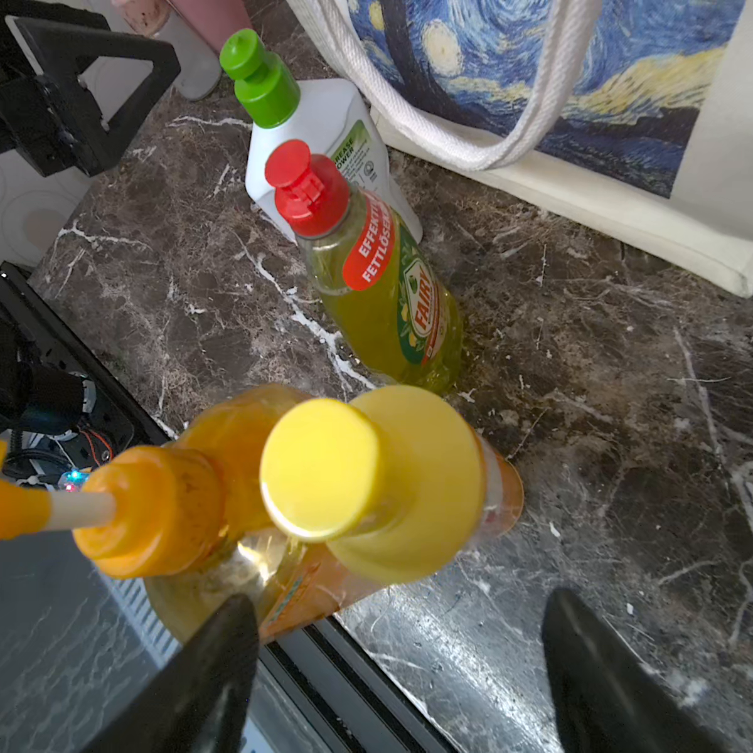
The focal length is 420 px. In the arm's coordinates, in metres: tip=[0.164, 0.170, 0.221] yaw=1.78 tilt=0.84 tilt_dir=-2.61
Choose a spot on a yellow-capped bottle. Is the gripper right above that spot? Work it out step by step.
Yellow-capped bottle: at (373, 483)
Where the gripper would land: (506, 554)
Offset right in the image ≈ 0.001 m
Offset up in the image ≈ 0.025 m
Image right, in the arm's axes = (cos(yaw), sin(yaw)) = (cos(1.78), sin(1.78)) = (-0.208, 0.978)
Image up, in the arm's axes = (-sin(yaw), cos(yaw)) = (-0.978, -0.208)
Move = offset right × image right + offset up × image up = 0.001 × (-0.208, 0.978) + 0.025 × (-0.978, -0.208) = (-0.025, -0.004) m
New position = tip + move = (0.164, 0.170) + (-0.025, -0.004) = (0.139, 0.166) m
Distance to move = √((-0.025)² + (-0.004)²) = 0.025 m
Lined up (within 0.02 m)? 0.025 ≥ 0.02, so no
